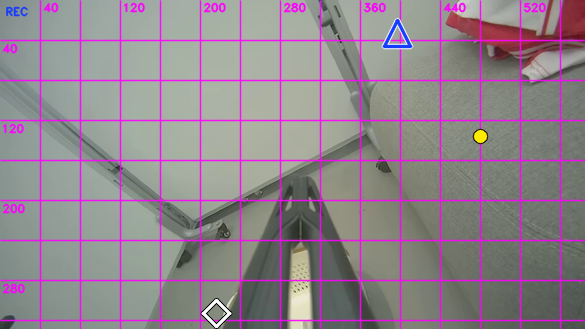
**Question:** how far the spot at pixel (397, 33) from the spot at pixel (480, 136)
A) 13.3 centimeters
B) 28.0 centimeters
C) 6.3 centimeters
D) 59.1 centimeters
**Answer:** D

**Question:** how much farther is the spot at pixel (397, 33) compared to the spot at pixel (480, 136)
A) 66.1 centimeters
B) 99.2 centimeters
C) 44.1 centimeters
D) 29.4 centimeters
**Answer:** C

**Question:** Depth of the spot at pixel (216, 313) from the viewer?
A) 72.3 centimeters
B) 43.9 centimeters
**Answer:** A

